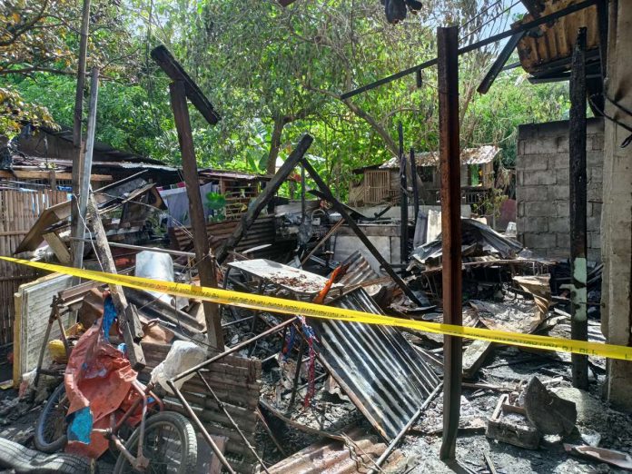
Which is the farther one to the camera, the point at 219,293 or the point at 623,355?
the point at 219,293

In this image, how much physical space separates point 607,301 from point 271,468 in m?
3.82

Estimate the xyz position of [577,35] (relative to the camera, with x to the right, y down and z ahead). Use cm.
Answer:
(293, -226, 516)

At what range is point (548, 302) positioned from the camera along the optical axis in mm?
7688

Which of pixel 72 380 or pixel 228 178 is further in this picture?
pixel 228 178

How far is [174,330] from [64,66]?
7.83m

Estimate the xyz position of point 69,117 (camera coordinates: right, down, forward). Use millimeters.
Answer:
(-9268, -4489, 17312)

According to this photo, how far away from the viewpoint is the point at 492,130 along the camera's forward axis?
26203 millimetres

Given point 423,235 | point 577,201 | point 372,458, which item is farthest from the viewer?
point 423,235

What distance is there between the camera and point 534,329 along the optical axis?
6809 mm

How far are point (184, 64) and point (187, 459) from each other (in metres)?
14.4

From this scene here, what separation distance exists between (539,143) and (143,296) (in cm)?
875

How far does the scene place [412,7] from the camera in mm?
5012

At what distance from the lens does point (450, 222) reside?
3826 mm

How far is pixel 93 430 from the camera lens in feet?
13.0

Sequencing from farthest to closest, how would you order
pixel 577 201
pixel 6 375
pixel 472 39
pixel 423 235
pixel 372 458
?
pixel 472 39 → pixel 423 235 → pixel 6 375 → pixel 577 201 → pixel 372 458

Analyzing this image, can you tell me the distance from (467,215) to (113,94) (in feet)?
46.4

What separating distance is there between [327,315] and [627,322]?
294cm

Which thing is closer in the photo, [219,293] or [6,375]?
[219,293]

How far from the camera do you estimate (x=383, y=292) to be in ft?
24.3

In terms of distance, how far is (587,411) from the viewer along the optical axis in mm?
4633

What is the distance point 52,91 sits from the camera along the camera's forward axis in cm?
1764

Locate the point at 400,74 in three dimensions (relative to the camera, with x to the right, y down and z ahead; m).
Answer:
(0.86, -1.64, 4.65)
